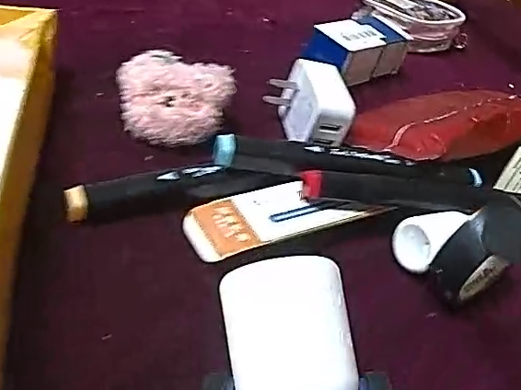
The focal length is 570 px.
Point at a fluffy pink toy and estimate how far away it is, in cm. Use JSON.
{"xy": [174, 99], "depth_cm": 27.1}
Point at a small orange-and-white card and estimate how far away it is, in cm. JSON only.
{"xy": [245, 223], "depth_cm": 24.1}
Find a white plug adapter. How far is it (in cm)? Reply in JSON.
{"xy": [319, 103], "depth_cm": 28.8}
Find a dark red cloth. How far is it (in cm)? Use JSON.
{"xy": [79, 323], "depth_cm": 19.9}
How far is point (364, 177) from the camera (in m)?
0.263
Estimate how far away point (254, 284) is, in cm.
12.0
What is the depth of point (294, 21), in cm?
43.3
